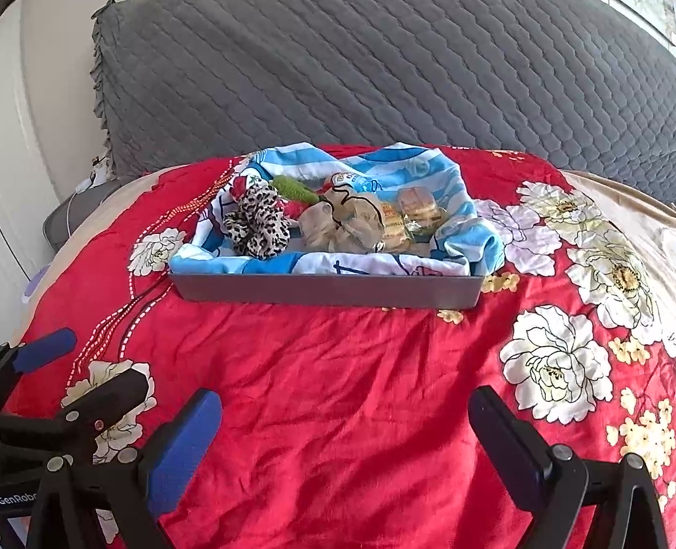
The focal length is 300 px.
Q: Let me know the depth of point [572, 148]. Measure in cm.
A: It's about 52.3cm away.
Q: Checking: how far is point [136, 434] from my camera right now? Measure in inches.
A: I'd estimate 7.0in.
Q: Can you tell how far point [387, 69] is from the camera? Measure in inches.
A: Close to 20.4in.
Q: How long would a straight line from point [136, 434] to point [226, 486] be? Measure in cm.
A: Roughly 9.9cm in a straight line.
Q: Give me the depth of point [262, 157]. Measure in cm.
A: Depth: 40.1cm.
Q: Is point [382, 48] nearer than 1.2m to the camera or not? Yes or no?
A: Yes
